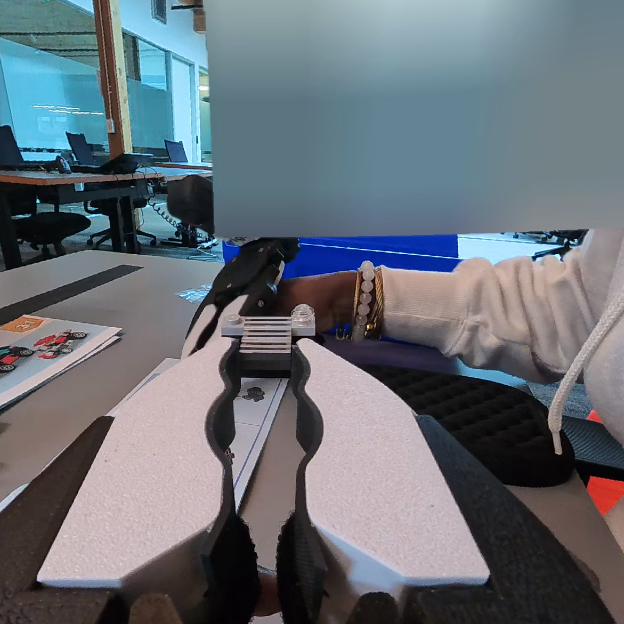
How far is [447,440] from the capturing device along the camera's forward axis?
3.46 inches

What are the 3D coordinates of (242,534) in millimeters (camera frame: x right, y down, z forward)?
(-36, 118, 205)

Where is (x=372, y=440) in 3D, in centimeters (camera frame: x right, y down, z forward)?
(1.2, 2.7, 8.6)

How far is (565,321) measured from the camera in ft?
1.276

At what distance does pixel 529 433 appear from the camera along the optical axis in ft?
0.997

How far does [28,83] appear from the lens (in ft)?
15.796

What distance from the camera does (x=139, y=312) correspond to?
53.9cm

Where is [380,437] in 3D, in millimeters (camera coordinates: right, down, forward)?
(14, 27, 87)

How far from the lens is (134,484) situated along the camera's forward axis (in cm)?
7.1

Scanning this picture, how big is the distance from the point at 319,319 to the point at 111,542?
347 mm

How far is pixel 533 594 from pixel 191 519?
0.052 meters

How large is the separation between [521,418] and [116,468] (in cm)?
31.7

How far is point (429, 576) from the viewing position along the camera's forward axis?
2.35 inches

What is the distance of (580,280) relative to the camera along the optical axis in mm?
381

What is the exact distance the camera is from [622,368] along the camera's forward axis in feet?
0.799
